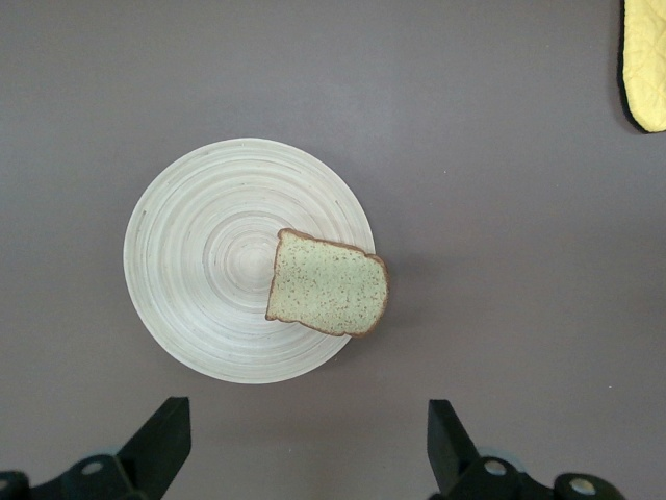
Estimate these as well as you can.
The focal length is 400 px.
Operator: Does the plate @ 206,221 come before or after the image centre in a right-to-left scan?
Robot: After.
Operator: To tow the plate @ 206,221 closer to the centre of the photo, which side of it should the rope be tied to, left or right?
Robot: Right.
